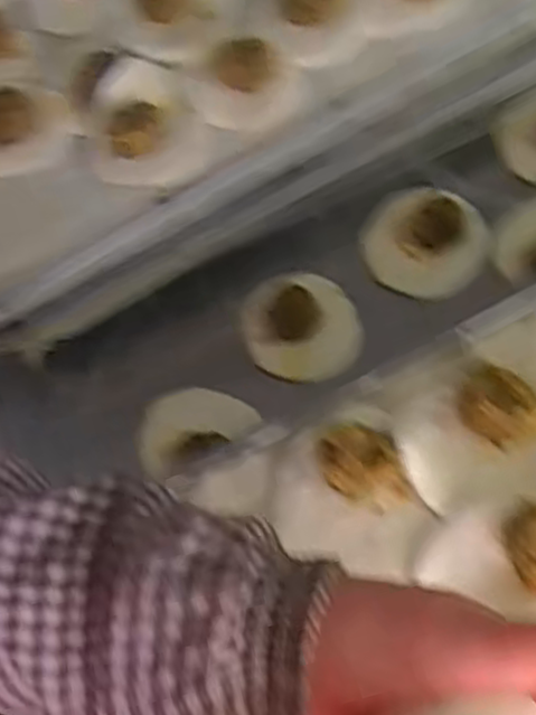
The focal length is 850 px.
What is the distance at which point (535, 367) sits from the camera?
1.608 feet

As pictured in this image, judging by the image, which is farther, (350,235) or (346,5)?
(350,235)

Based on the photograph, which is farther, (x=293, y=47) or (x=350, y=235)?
(x=350, y=235)

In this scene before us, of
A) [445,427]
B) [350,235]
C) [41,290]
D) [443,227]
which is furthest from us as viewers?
[350,235]

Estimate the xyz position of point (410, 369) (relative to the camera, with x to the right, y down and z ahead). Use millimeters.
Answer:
(83, 9, 492)

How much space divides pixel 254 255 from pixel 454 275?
0.528 ft

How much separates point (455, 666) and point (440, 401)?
9.91 inches

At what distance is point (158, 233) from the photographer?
637 mm

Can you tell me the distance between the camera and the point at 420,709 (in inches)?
9.35

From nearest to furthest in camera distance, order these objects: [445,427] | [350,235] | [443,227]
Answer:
[445,427] < [443,227] < [350,235]

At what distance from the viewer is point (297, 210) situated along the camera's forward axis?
703 millimetres

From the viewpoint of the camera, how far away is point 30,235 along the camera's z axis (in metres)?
0.635

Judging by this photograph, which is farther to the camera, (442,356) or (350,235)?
(350,235)

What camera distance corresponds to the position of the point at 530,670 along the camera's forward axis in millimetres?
232

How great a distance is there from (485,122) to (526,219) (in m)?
0.099

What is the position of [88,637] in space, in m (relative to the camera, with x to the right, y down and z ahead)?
(-0.058, 0.091, 0.268)

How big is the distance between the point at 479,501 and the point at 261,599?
0.704 feet

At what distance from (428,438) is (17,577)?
0.839 feet

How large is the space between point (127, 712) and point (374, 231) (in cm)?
50.5

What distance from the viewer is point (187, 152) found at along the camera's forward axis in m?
0.635

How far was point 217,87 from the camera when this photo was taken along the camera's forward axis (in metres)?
0.654

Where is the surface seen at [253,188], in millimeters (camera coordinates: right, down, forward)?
(-10, -123, 656)

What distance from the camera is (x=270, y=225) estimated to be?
0.701 m
